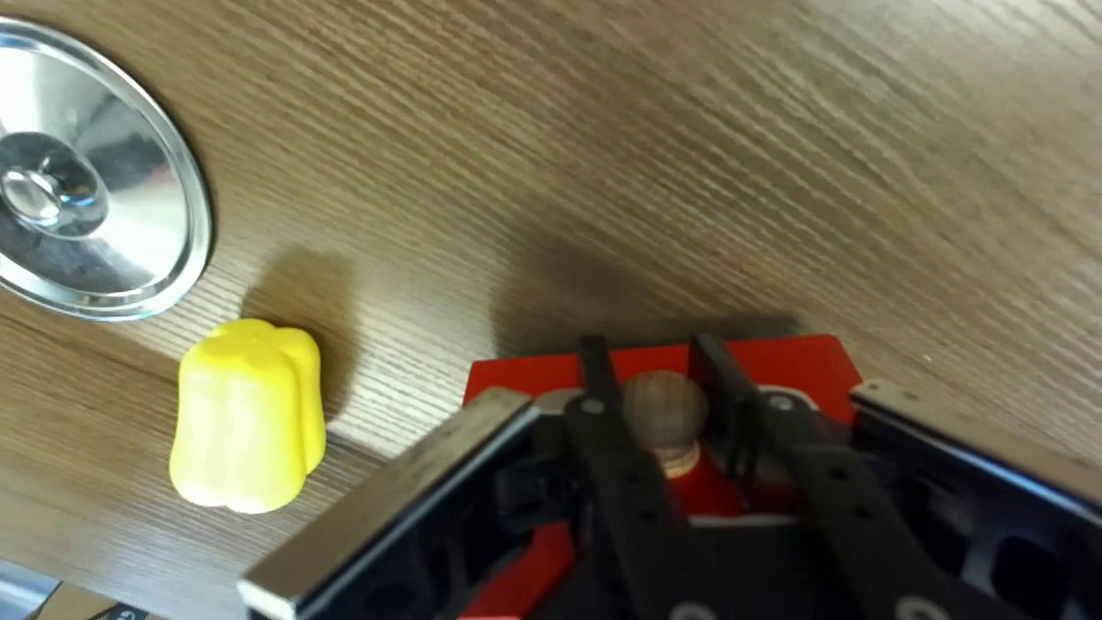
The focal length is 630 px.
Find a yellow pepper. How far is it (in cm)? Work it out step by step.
Pixel: (250, 424)
Endpoints: (241, 511), (261, 320)
Apparent span = √((261 − 241)² + (511 − 320)²) = 192 px
True span ≈ 6.3 cm
Depth = focal length × true span / apparent span = 630 × 6.3 / 192 = 20.7 cm
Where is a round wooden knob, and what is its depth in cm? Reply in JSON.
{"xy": [664, 394], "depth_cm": 16.3}
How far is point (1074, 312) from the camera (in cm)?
20.3
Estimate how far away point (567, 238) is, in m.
0.201
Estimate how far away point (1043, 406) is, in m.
0.223
